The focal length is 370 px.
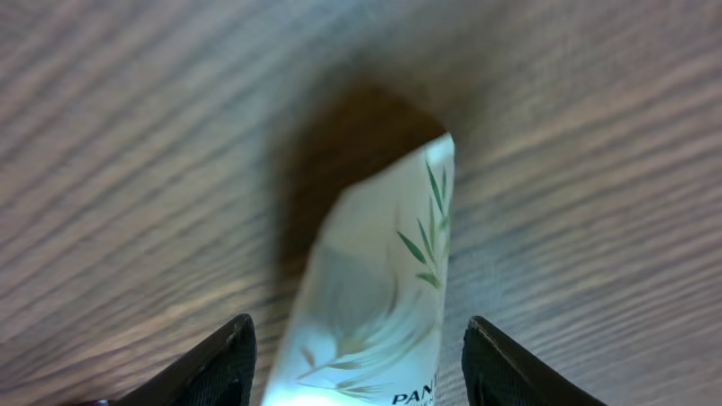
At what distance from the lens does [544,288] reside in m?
0.15

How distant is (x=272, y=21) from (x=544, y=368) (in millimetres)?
118

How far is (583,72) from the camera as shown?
120 mm

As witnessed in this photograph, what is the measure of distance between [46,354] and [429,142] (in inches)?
7.49

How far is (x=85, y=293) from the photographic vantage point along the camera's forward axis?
15.1cm

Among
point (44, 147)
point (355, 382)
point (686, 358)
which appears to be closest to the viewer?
point (355, 382)

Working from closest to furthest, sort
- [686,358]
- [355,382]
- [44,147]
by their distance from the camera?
[355,382] → [44,147] → [686,358]

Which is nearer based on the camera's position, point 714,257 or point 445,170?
point 445,170

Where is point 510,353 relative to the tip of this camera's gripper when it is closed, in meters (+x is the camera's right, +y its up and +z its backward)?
(0.030, 0.005, 0.024)

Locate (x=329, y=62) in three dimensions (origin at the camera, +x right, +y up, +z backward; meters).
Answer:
(-0.009, 0.046, -0.120)

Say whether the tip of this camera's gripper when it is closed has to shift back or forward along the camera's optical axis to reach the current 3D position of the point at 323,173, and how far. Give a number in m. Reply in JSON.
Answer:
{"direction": "forward", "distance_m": 0.038}

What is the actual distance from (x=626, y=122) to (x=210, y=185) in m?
0.15

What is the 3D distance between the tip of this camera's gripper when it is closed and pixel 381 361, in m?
0.02

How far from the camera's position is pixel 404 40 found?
11.8 cm

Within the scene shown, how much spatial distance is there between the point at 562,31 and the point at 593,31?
10 mm

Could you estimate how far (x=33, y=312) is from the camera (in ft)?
0.51

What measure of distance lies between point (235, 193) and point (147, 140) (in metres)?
0.04

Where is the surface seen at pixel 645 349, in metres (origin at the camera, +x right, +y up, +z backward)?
(0.126, -0.065, -0.158)

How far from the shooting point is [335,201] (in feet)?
0.45

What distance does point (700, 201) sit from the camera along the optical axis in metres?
0.14

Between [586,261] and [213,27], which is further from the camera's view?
[586,261]

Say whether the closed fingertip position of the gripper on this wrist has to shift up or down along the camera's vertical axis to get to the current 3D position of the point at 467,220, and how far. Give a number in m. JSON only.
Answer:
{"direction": "up", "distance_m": 0.028}

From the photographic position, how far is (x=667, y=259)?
0.470ft

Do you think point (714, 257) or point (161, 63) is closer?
point (161, 63)

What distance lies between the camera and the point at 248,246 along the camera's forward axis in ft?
0.47

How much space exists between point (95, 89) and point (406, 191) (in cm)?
11.1

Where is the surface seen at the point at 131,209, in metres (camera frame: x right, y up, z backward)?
(-0.086, -0.003, -0.138)
